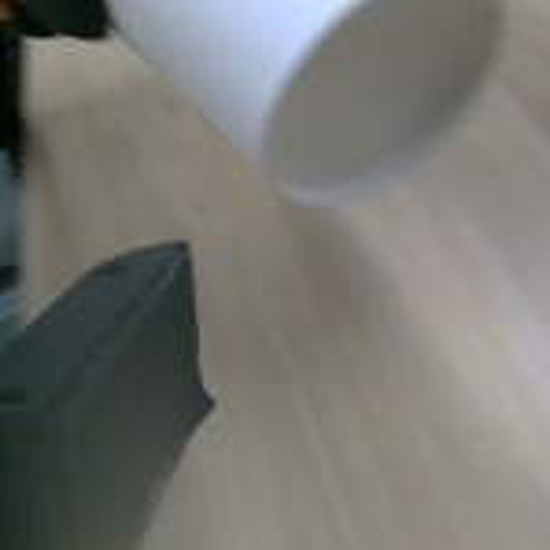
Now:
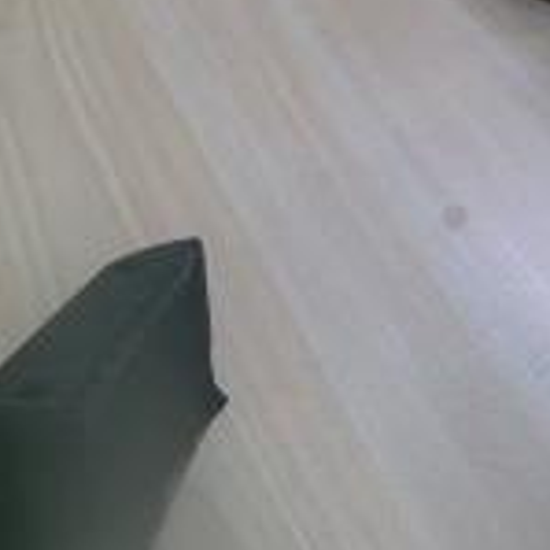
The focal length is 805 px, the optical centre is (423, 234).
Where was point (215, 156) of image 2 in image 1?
[398, 386]
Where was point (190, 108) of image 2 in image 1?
[374, 328]
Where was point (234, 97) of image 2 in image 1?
[417, 322]
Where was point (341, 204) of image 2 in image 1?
[525, 461]
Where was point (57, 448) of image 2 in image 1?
on the gripper
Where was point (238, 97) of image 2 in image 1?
[421, 322]
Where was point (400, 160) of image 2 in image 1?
out of view
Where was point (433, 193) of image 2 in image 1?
out of view
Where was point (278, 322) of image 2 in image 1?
out of view
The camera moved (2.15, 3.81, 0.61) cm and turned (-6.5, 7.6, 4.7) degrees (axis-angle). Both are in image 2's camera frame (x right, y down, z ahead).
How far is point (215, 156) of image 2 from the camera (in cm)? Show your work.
Match in image 1: (398, 386)
Lens distortion: small
Corrected for the turn = (398, 386) rotated by (6.5, -7.6, -4.7) degrees = (300, 300)
Shift in y = 300 - 156 = 144 px
Pixels from centre = 300 - 234 = 66 px
Depth = (focal length * move down - pixels from centre * move ahead) / shift = (805 * 3.81 - 66 * 0.61) / 144 = (3067.05 - 40.26) / 144 = 3026.79 / 144 = 21.0 cm
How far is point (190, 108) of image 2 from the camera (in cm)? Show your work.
Match in image 1: (374, 328)
Lens distortion: small
Corrected for the turn = (374, 328) rotated by (6.5, -7.6, -4.7) degrees = (270, 245)
Shift in y = 245 - 108 = 137 px
Pixels from centre = 245 - 234 = 11 px
Depth = (focal length * move down - pixels from centre * move ahead) / shift = (805 * 3.81 - 11 * 0.61) / 137 = (3067.05 - 6.71) / 137 = 3060.34 / 137 = 22.3 cm
